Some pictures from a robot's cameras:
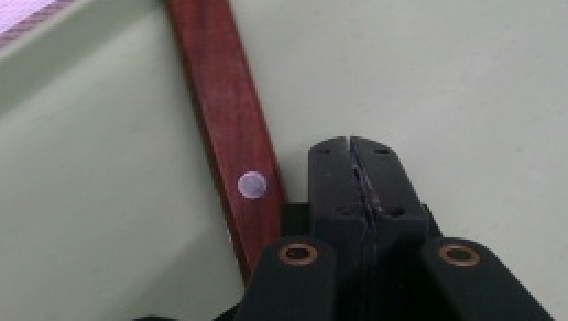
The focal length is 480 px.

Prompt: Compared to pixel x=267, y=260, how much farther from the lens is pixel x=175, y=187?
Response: 4.5 cm

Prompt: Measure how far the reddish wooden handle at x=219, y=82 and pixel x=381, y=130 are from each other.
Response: 4.4 cm

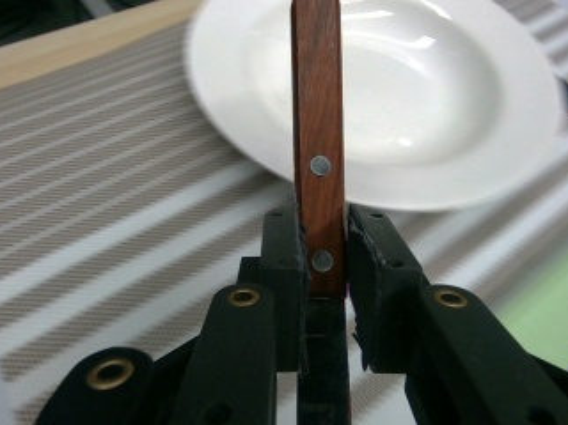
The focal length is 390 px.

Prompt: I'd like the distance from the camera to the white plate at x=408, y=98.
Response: 23.9 cm

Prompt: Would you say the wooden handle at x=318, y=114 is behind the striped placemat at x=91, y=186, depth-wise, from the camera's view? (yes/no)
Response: no

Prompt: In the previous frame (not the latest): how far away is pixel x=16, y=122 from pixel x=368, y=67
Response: 8.9 cm

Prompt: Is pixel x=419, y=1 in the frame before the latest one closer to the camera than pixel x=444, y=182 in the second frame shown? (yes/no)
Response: yes

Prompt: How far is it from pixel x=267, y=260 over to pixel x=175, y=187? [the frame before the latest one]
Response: 5.1 cm

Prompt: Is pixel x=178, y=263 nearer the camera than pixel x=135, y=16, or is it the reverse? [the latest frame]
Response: pixel x=178, y=263

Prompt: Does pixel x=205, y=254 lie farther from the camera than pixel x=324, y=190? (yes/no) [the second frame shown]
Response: yes

